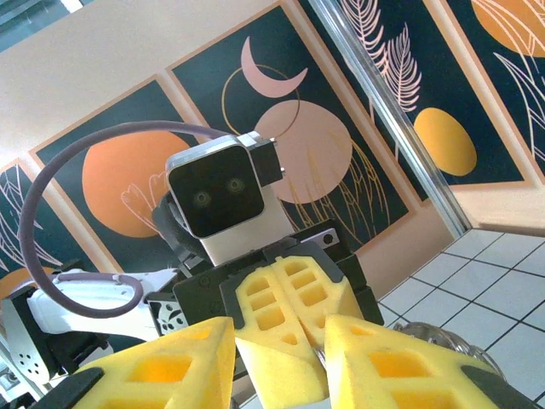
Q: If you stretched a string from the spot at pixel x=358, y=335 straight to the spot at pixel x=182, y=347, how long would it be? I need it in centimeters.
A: 3.9 cm
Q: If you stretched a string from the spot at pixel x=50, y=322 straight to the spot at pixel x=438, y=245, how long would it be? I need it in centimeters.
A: 85.8 cm
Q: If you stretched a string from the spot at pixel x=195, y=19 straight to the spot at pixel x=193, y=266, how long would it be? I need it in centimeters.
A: 70.5 cm
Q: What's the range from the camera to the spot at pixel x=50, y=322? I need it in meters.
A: 0.369 m
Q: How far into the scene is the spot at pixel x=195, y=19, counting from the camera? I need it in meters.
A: 0.772 m
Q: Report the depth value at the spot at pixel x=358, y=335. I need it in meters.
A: 0.077 m
